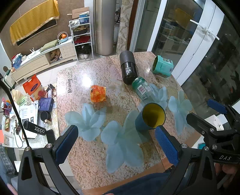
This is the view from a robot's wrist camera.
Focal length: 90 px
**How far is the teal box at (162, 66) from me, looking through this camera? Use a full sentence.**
The camera is separated from the teal box at (162, 66) by 39.6 cm.

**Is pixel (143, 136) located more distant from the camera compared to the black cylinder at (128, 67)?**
no

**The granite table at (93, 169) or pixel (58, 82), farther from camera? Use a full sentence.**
Seen from the camera, of the granite table at (93, 169) and pixel (58, 82) the further one is pixel (58, 82).

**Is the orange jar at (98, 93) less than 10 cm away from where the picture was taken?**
no

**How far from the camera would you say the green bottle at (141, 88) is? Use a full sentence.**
Looking through the camera, the green bottle at (141, 88) is about 34.6 cm away.

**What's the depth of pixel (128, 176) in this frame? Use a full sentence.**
The distance between the lens and pixel (128, 176) is 23.8 cm.

